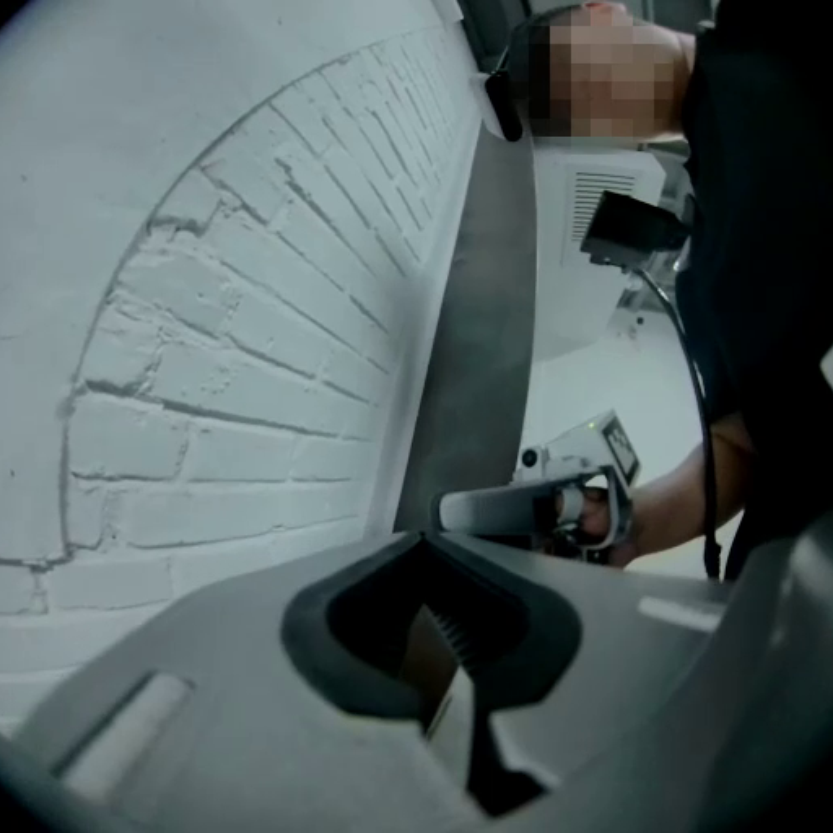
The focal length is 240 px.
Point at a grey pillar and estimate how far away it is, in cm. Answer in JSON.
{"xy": [475, 326], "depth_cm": 50.0}
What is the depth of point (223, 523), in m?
0.200
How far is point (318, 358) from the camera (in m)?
0.292
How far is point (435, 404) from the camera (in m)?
0.495
